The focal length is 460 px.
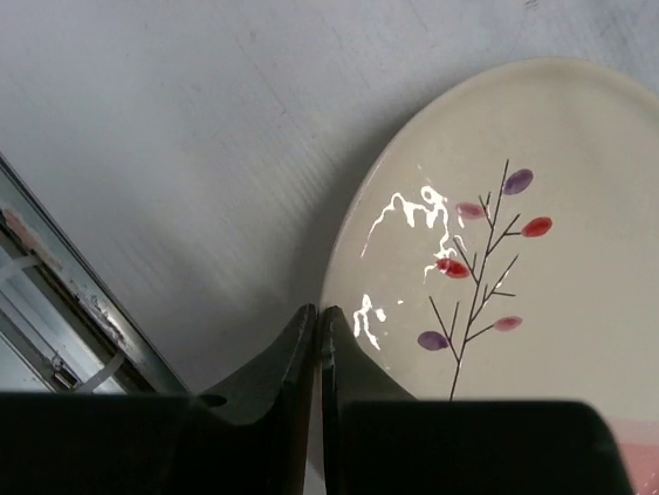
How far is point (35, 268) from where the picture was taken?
16.1 centimetres

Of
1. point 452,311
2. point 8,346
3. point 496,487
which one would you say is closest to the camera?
point 496,487

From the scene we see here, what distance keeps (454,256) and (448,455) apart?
0.544 feet

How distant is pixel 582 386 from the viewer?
0.21m

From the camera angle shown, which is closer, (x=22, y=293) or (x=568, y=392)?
(x=22, y=293)

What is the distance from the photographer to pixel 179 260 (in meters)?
0.17

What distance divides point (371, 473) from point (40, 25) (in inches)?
7.24

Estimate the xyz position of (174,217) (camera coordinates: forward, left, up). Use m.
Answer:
(0.168, 0.056, 0.011)

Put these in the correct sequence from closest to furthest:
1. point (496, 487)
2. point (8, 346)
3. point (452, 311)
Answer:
point (496, 487)
point (8, 346)
point (452, 311)

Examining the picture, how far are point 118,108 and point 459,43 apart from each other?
13.3cm

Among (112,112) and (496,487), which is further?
(112,112)

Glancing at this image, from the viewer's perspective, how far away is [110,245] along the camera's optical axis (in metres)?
0.16

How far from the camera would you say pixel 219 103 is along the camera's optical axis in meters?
0.17

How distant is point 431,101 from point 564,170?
69 mm

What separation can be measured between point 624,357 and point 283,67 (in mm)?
202

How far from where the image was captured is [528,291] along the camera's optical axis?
19.9 centimetres

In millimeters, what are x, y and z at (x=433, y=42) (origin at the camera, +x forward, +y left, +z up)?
(185, -42, 82)

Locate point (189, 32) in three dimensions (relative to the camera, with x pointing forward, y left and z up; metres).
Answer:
(0.166, 0.050, 0.076)

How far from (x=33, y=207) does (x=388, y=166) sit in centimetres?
12.8

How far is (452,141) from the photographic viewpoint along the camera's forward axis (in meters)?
0.18

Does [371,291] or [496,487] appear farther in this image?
[371,291]

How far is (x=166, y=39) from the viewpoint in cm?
16.5

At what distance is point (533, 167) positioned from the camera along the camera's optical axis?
197mm
